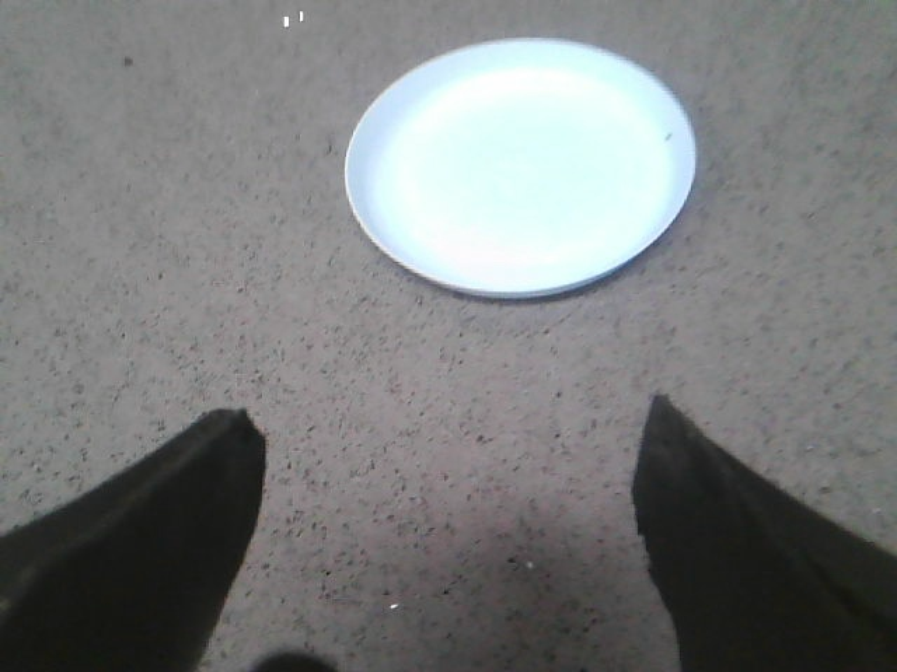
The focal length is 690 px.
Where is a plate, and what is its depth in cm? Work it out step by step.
Pixel: (519, 167)
Opposite edges: (345, 168), (694, 168)
Size in the image = 694 - 345 = 349 px
Real size: about 18.1 cm
Distance from the camera = focal length * real size / size in the image = 690 * 18.1 / 349 = 35.8 cm
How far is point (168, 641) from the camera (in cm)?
8.4
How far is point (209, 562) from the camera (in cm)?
9.3
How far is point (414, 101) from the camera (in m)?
0.407
